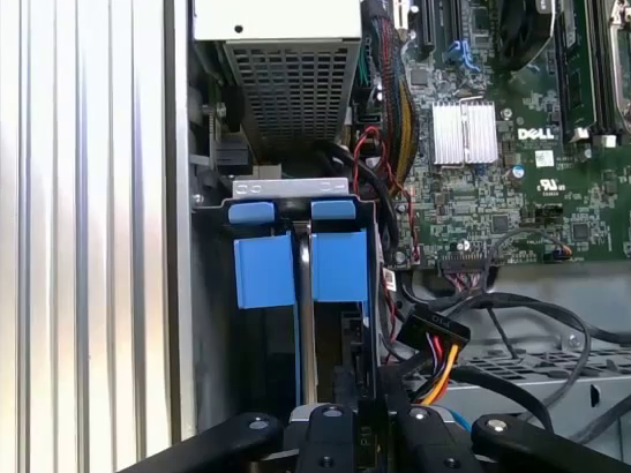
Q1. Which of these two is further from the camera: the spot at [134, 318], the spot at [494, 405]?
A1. The spot at [134, 318].

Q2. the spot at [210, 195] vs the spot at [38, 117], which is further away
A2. The spot at [38, 117].

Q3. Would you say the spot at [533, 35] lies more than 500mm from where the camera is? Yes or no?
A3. No.

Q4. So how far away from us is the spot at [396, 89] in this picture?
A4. Approximately 251mm.

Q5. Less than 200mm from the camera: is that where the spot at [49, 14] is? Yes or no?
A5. No.

